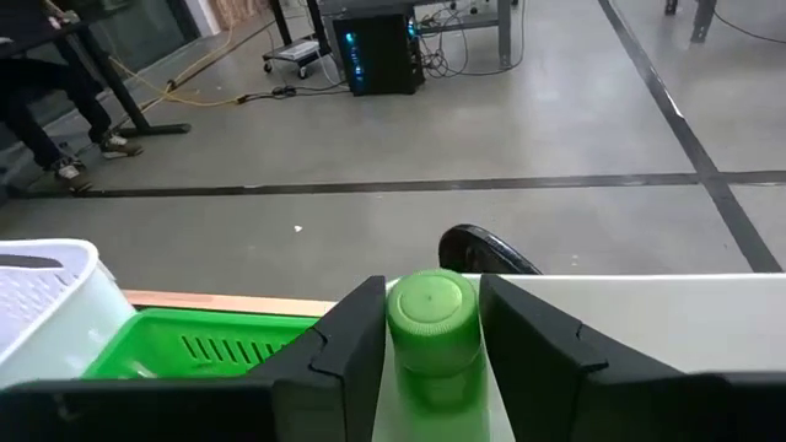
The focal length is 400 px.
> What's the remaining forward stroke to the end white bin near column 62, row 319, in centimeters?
2.5 cm.
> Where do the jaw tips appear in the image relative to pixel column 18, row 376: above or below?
Above.
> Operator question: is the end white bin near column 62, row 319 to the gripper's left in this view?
Yes.
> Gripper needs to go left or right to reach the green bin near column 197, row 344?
Left.
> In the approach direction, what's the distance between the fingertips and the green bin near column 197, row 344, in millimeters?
48 mm.
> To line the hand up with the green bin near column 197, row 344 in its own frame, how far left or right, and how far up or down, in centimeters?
10.0 cm to the left; 5.7 cm down.
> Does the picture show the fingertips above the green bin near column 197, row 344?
Yes.
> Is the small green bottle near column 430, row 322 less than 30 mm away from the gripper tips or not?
Yes.
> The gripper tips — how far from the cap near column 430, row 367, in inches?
0.9 in.
